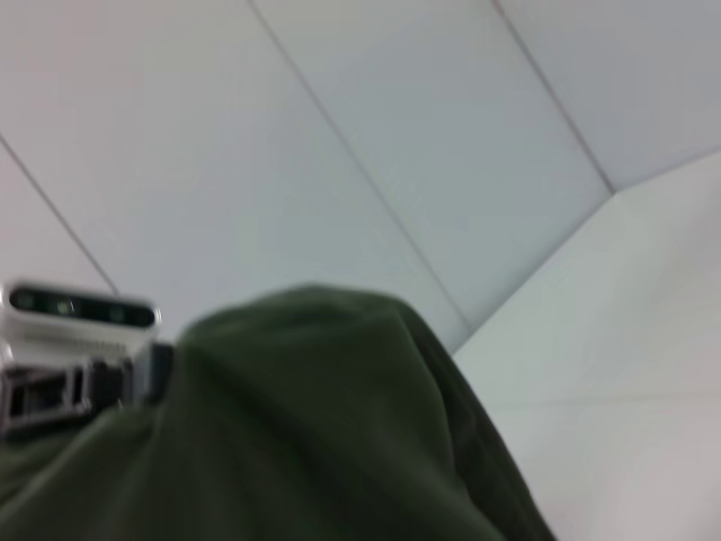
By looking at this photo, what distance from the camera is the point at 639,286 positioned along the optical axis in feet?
2.60

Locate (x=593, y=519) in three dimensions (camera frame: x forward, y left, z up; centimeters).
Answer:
(48.3, -15.8, -17.2)

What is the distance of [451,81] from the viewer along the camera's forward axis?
1123 mm

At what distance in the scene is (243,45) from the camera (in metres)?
0.97

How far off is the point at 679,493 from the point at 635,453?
2.72 inches

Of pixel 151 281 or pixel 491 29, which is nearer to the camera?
pixel 151 281

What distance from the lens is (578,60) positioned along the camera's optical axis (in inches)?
44.29

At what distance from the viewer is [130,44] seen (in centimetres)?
90.0

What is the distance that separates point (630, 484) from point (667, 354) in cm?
16.9

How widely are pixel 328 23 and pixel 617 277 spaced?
566mm

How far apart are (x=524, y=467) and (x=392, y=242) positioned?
19.43 inches

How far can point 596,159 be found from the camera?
3.967ft

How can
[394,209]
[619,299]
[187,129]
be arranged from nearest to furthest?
1. [619,299]
2. [187,129]
3. [394,209]

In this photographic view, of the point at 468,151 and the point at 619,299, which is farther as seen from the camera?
the point at 468,151

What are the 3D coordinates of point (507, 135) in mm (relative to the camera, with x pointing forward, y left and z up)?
(1153, -237, 233)

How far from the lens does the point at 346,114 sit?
1.03m

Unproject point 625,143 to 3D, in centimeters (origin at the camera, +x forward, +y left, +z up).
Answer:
(115.2, -43.3, 21.8)

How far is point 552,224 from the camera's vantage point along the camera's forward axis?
1.17 m

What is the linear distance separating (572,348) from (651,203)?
0.38 m

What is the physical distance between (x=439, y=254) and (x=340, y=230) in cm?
17.1

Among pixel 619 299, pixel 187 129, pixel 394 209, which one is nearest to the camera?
pixel 619 299

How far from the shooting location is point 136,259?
862 millimetres
